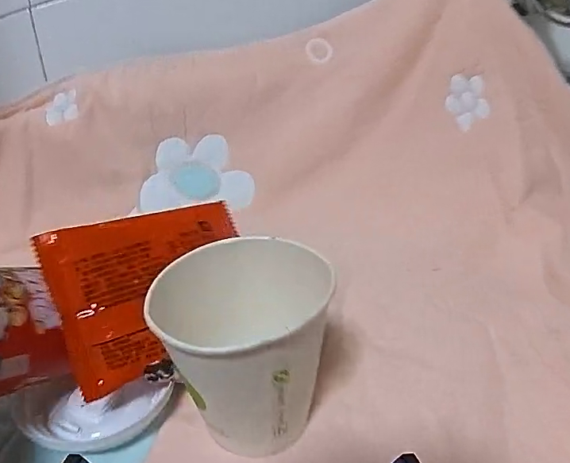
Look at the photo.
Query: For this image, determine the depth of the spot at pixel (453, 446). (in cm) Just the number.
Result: 20.6
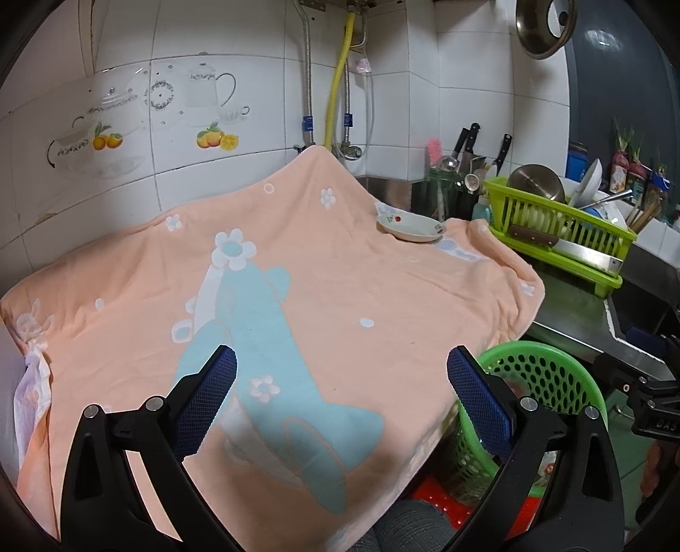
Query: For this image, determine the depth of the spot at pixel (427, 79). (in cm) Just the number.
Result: 65.7
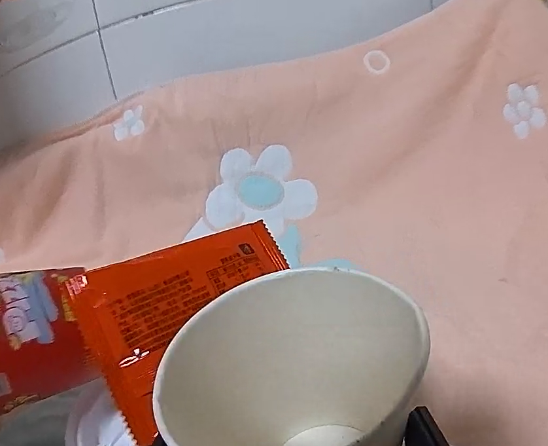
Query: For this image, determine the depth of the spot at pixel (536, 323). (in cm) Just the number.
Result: 20.1
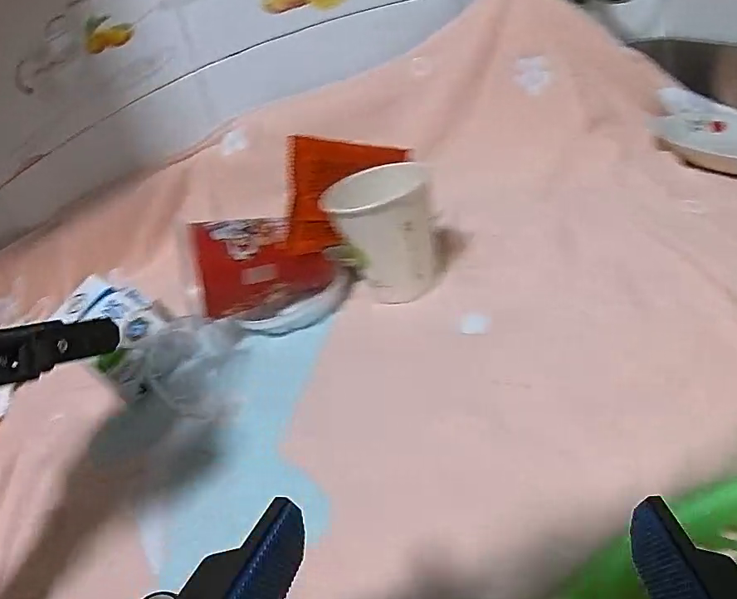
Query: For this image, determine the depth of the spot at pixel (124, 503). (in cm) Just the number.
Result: 28.1
